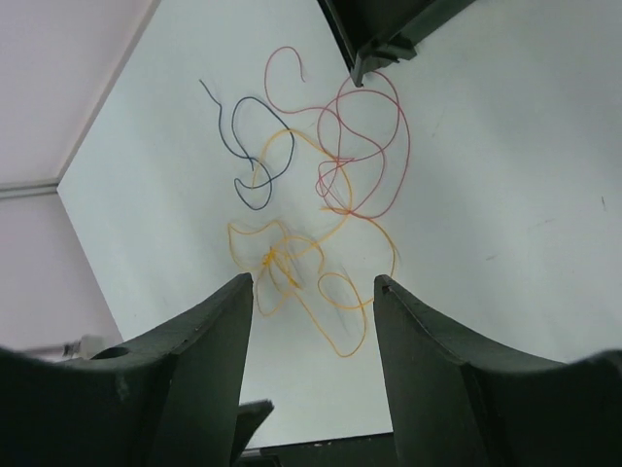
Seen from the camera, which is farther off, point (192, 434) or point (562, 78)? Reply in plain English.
From the camera's viewpoint, the farther of point (192, 434) and point (562, 78) is point (562, 78).
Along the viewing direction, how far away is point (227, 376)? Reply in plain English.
The z-distance from the camera to point (227, 376) is 0.105 meters.
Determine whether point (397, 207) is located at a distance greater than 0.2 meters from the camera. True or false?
true
